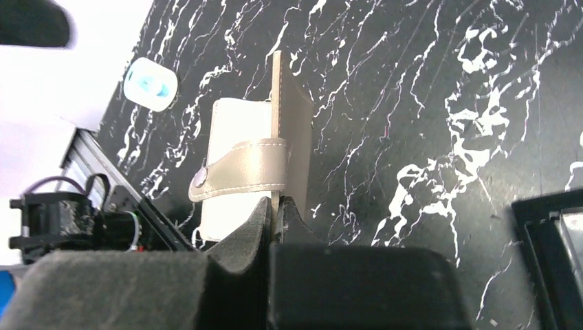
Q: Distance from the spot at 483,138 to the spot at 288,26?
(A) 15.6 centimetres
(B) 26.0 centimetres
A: (B)
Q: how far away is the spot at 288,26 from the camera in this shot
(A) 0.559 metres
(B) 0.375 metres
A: (B)
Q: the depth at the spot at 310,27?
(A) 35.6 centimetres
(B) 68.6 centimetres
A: (A)
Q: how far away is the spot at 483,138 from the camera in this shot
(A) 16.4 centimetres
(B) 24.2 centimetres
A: (B)
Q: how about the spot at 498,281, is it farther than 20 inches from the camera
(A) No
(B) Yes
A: (A)
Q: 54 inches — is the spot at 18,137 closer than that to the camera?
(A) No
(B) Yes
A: (B)
